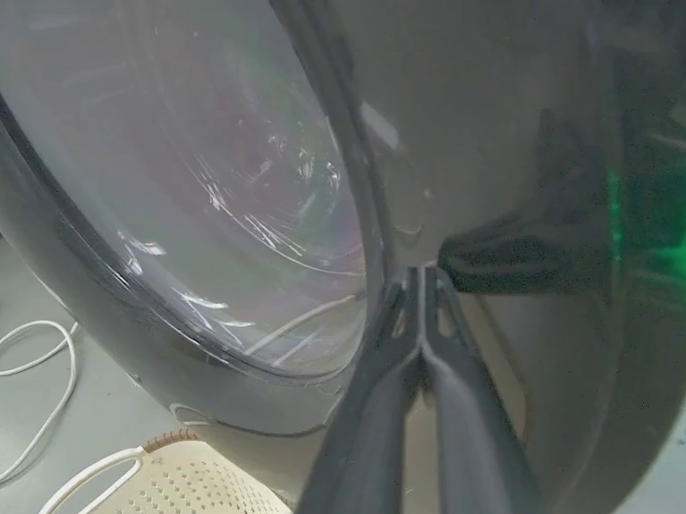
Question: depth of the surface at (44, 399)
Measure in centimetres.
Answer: 74.3cm

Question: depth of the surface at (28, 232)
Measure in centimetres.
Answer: 35.8cm

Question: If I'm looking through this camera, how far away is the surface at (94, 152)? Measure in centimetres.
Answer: 31.9cm

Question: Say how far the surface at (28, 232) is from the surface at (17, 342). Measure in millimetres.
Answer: 617mm

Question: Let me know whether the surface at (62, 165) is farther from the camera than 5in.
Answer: yep

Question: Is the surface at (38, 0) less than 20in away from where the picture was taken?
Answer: yep

